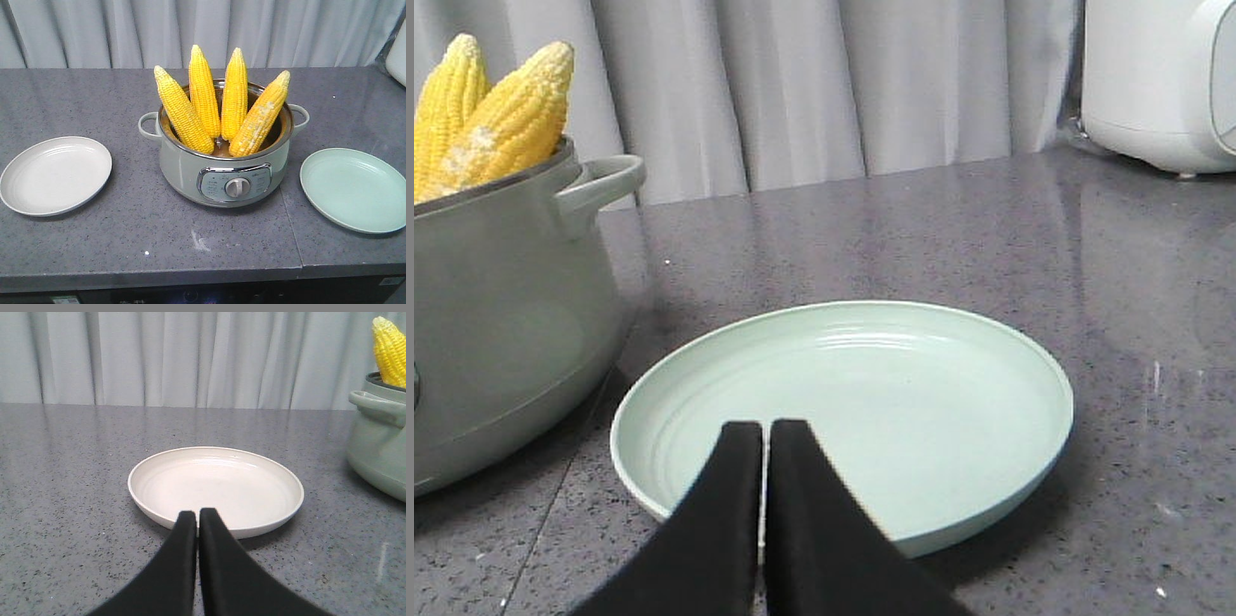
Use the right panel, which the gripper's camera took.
I need the approach-axis distance from the fingertips to the green plate at (851, 402). Answer in centimetres. 21.8 centimeters
Before grasping the green plate at (851, 402), should you move the gripper right? yes
